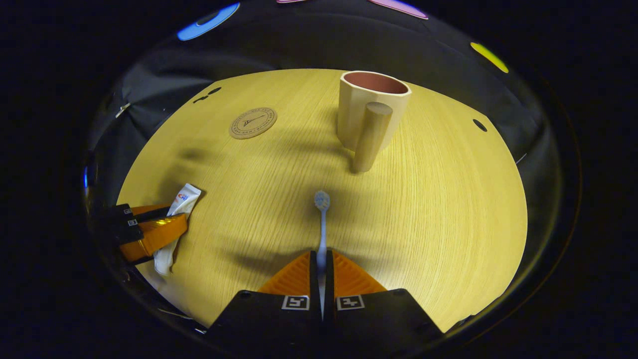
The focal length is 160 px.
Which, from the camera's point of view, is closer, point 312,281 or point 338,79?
point 312,281

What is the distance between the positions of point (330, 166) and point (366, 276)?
0.147 metres

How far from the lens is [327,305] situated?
0.062 meters

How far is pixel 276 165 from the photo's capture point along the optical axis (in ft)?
0.679

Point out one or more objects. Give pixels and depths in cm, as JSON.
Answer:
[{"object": "round wooden desktop", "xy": [423, 209], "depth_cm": 16.4}, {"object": "beige cup", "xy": [371, 112], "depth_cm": 10.4}, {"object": "pale blue toothbrush", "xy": [322, 219], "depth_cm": 16.4}]

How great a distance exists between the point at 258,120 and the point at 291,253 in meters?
0.252

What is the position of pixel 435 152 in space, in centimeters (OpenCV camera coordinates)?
(18.7, -5.7, 20.5)

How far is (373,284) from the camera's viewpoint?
80 mm

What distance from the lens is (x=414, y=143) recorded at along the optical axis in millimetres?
215

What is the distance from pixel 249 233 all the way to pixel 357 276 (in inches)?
4.96

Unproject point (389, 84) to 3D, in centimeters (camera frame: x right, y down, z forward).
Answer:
(8.7, -14.3, 15.2)

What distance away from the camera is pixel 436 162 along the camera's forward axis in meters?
0.196

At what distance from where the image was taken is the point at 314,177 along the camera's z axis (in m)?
0.194

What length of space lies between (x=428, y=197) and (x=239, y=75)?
72.0cm

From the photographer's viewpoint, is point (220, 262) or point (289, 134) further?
point (289, 134)

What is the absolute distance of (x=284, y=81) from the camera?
0.343 m

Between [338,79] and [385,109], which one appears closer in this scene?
[385,109]

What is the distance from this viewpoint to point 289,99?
29.0 centimetres
